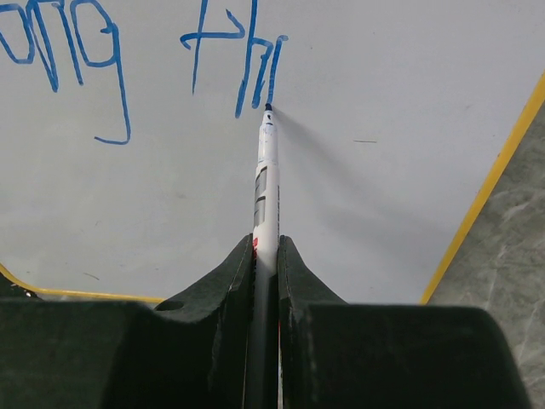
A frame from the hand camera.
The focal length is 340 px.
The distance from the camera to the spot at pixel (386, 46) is 5 inches.
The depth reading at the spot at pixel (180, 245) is 9 inches.
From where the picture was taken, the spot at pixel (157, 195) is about 8 inches away.
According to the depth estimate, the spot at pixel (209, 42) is 6 inches from the camera.
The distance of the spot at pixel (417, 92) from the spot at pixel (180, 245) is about 7 inches.
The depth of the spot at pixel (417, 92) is 6 inches.
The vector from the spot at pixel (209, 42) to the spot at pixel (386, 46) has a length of 3 inches.
